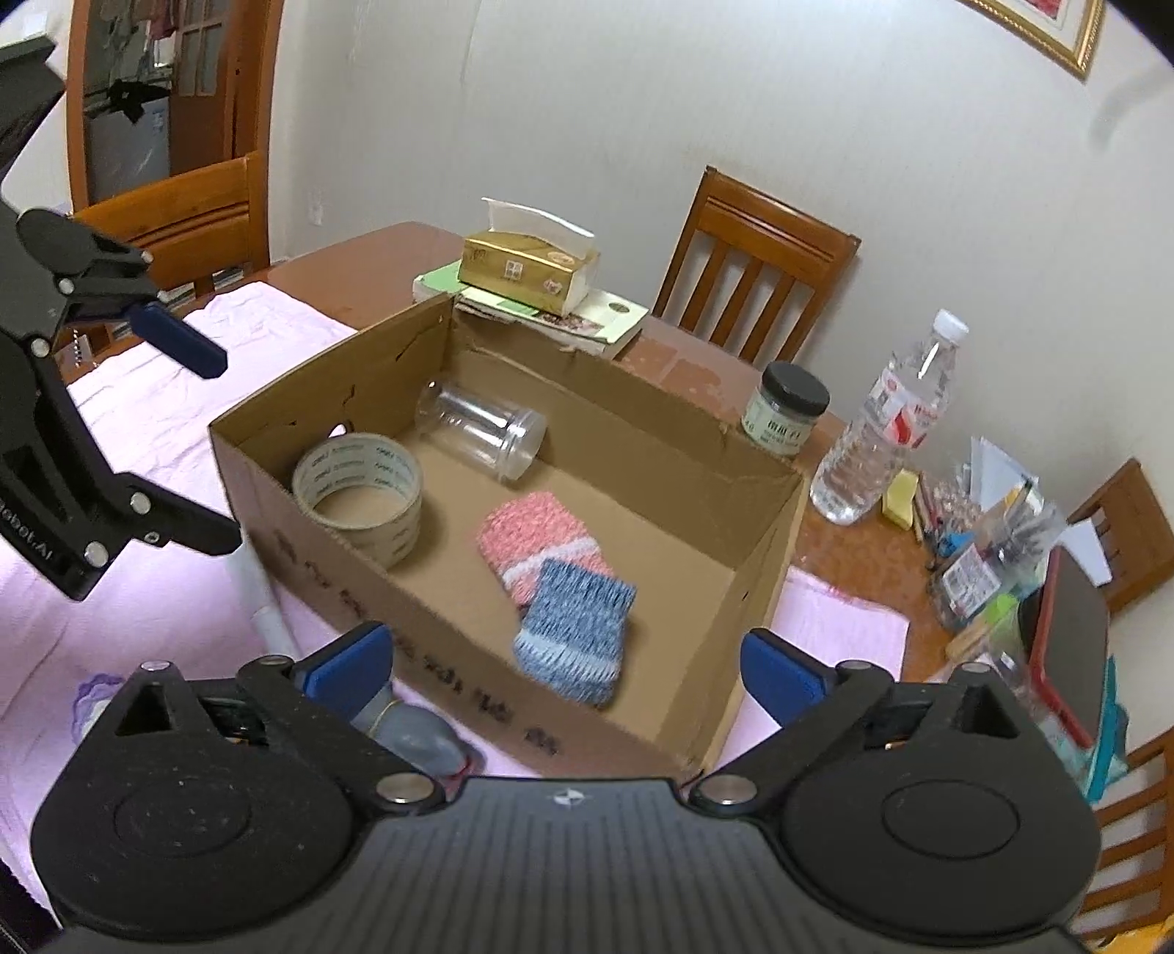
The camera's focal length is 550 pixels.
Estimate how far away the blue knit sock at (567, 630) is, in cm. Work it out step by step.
Physical size ≈ 5.7 cm
Edges: (526, 615), (622, 650)
Size in pixels = √((622 - 526)² + (650 - 615)²) = 102 px
Distance = focal length × physical size / size in pixels = 550 × 5.7 / 102 = 30.7 cm
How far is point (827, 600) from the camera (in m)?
0.41
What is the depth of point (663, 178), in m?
1.13
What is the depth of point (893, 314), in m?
1.04
